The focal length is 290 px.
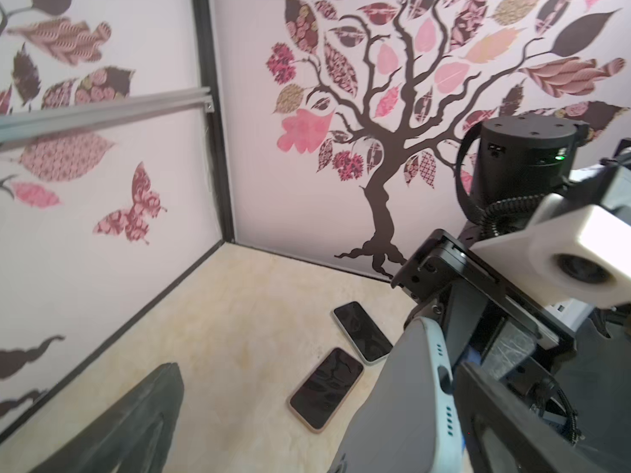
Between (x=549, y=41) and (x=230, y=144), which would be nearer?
(x=549, y=41)

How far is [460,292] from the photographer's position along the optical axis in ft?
0.56

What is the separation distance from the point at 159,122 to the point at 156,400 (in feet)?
2.40

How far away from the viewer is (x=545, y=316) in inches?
6.94

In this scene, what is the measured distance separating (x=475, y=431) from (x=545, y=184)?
185 millimetres

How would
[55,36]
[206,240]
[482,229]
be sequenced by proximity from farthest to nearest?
1. [206,240]
2. [55,36]
3. [482,229]

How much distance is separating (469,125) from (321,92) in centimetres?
34.5

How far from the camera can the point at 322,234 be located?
2.870 ft

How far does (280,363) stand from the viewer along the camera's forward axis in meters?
0.58

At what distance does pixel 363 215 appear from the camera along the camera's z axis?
2.617ft

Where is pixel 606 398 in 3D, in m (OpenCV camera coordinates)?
(0.527, 0.272, 0.538)

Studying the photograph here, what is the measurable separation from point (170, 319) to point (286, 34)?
675 mm

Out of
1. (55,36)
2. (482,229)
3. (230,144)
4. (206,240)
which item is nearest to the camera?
(482,229)

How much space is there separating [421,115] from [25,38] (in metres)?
0.71

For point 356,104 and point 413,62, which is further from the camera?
point 356,104

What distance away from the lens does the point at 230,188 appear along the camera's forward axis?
2.997 feet

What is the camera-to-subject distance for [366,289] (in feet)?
2.50

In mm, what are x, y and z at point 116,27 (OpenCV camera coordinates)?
(-382, -376, 522)

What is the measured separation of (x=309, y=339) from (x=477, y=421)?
56.5 centimetres

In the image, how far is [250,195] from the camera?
0.90 m

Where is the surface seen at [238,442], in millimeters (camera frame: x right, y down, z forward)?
(-121, 299, 469)

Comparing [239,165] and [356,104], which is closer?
[356,104]

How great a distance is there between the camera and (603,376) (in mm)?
571
